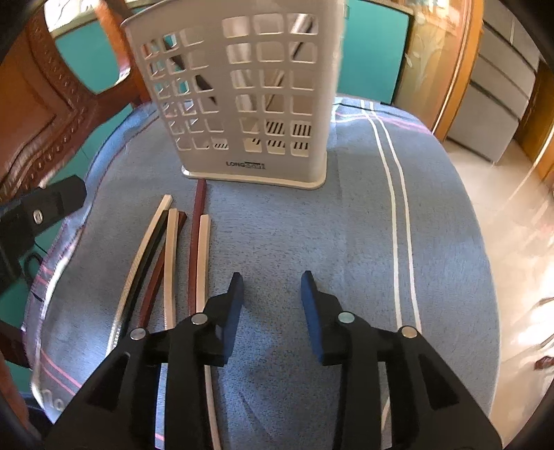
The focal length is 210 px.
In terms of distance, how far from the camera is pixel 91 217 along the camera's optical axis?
0.155 meters

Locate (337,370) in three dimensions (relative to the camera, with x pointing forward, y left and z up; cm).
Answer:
(9.5, -3.5, -8.1)

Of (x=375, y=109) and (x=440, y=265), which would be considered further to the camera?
(x=375, y=109)

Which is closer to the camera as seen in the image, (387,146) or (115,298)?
(115,298)

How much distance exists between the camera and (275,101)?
11.8cm

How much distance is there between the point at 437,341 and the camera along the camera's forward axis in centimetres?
9.2

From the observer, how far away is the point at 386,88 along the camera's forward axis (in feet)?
3.468

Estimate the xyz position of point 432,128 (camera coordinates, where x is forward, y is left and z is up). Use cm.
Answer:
(67.3, -69.9, 42.7)

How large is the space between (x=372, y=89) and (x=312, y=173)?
142.6cm

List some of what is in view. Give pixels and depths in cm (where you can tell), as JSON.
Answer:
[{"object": "tiled floor", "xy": [512, 214]}, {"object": "small round seat", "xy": [450, 243], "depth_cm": 12.7}]

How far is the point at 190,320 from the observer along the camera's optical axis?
73 mm

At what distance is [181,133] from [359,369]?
183 millimetres

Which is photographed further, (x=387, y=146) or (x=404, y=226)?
(x=387, y=146)

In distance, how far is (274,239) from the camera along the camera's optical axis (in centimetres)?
14.5

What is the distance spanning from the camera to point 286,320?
11.5cm

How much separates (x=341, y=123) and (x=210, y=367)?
257 mm

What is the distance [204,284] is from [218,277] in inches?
0.43

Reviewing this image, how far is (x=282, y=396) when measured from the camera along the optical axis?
88mm
